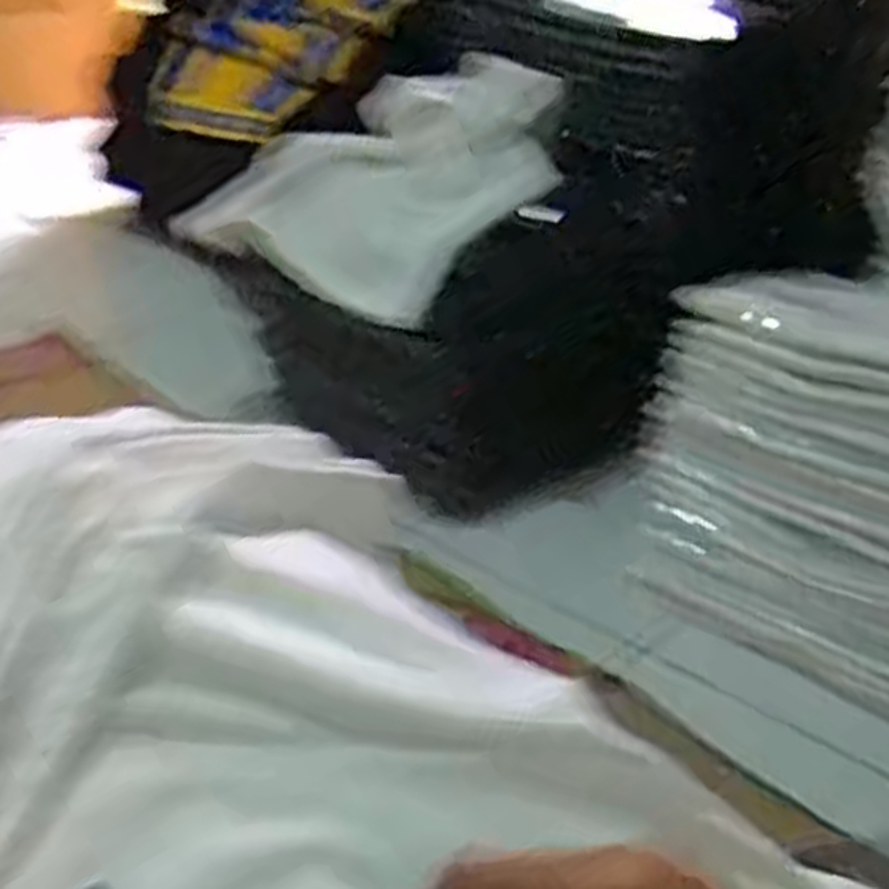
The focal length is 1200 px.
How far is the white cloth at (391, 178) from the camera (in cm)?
132.4
